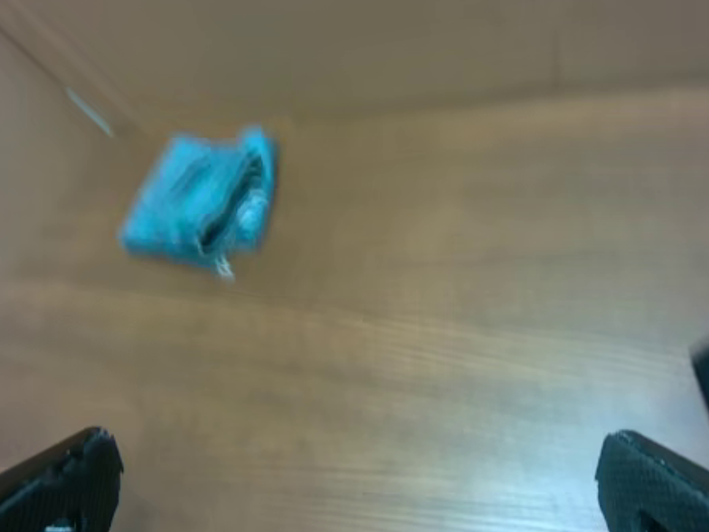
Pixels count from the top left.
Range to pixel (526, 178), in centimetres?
From the viewpoint of this photo, pixel (526, 178) is 66.3 centimetres away.
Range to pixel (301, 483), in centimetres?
From the viewpoint of this photo, pixel (301, 483) is 54.6 centimetres away.
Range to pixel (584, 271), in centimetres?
From the viewpoint of this photo, pixel (584, 271) is 56.4 centimetres away.
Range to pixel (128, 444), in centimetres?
From the viewpoint of this photo, pixel (128, 444) is 65.4 centimetres away.
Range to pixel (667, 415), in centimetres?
From the viewpoint of this photo, pixel (667, 415) is 45.9 centimetres away.
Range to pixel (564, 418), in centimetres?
From the viewpoint of this photo, pixel (564, 418) is 48.9 centimetres away.
